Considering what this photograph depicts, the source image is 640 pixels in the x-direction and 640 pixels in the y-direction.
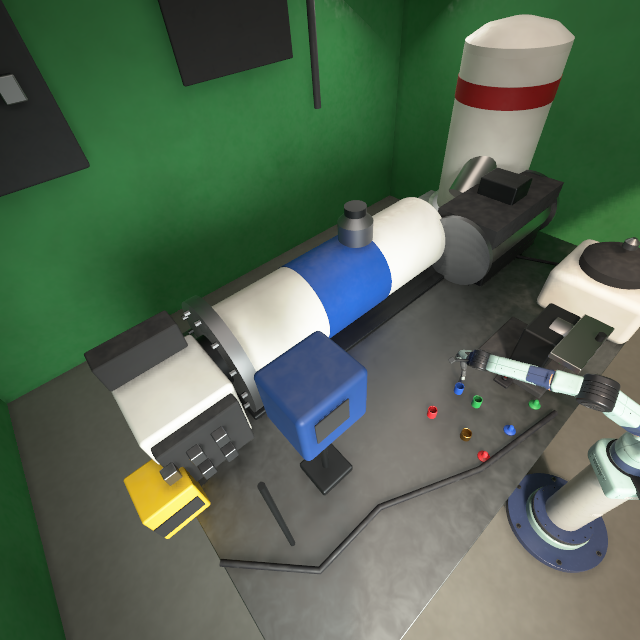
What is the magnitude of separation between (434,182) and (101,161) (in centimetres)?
319.0

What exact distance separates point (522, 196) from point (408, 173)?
238.3 cm

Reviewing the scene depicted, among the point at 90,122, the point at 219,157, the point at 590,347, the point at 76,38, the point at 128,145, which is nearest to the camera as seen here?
the point at 590,347

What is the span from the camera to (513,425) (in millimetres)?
1551

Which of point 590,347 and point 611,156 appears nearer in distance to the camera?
point 590,347

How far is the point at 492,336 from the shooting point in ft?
6.053

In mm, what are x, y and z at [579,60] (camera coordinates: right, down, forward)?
(1837, -1837, 2528)

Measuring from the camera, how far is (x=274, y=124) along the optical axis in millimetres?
3024

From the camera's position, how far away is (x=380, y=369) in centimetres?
180.3

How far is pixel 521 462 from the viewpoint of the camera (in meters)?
1.442

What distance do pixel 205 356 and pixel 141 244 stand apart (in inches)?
71.44

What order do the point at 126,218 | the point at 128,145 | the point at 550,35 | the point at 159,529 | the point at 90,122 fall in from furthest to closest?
the point at 126,218 > the point at 128,145 > the point at 90,122 > the point at 550,35 > the point at 159,529

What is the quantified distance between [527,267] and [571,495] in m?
1.299

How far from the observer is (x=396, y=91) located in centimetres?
372.9

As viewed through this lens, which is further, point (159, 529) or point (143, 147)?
point (143, 147)

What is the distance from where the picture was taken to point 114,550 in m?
2.026

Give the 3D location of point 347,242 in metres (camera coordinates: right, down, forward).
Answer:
(0.137, -0.386, 1.776)

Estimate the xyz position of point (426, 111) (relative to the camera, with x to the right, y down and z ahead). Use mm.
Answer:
(1075, -2104, 3603)

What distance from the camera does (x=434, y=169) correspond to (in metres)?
3.878

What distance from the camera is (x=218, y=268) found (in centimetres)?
341.9

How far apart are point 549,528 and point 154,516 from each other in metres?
1.883

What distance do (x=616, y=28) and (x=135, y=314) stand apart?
4.049 metres

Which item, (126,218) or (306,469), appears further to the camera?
(126,218)
